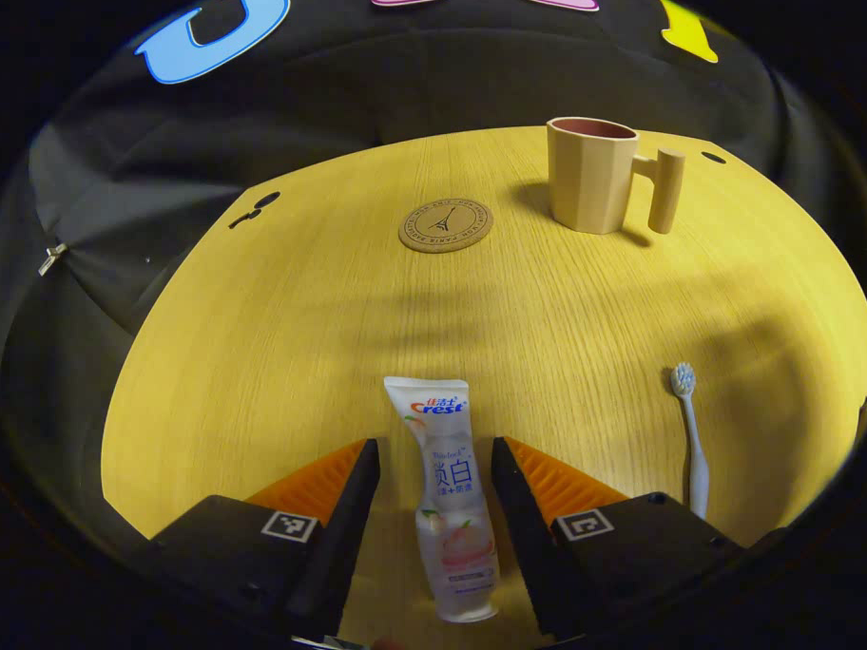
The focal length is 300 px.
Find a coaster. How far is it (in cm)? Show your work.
Position in the image: (446, 225)
Endpoints: (399, 233), (491, 218)
Size in the image = √((491 - 399)² + (233 - 218)²) = 93 px
Physical size ≈ 9.2 cm
Distance = focal length × physical size / size in the image = 300 × 9.2 / 93 = 29.7 cm
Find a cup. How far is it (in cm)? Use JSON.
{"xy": [598, 162], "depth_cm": 18.1}
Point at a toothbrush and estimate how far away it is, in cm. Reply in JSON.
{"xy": [683, 375], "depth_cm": 14.2}
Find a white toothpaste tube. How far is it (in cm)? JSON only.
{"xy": [433, 406], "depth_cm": 15.4}
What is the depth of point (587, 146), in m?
0.17
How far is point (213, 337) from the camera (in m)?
0.26
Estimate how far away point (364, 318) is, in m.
0.23
